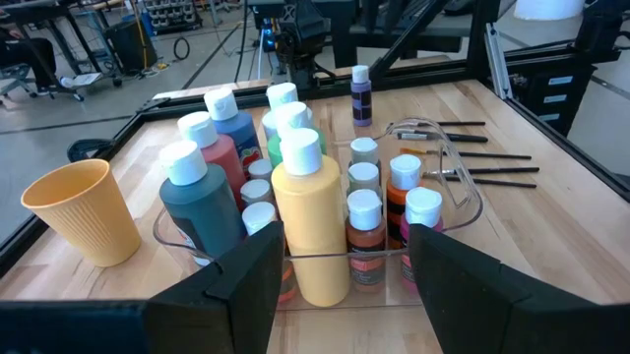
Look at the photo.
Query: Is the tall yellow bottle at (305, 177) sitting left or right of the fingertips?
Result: Left.
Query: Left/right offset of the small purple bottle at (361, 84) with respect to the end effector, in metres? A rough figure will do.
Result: 0.06m to the right.
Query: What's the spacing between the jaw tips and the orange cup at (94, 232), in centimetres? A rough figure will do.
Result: 33cm.
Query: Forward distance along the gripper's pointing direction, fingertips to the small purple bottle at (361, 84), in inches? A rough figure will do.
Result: 17in.
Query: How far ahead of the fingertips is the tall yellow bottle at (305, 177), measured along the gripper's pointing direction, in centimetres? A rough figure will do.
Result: 11cm.
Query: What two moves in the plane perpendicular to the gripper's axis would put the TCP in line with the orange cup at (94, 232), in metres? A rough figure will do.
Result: 0.24m to the left and 0.11m down.
